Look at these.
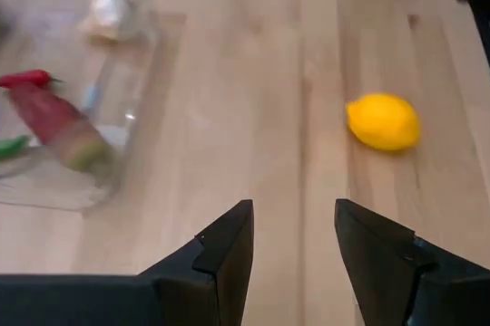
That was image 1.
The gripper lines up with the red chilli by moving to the left.
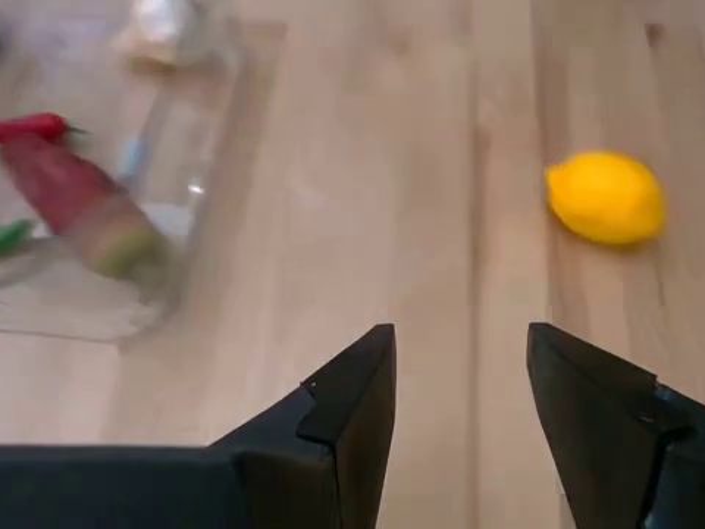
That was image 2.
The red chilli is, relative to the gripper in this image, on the left.
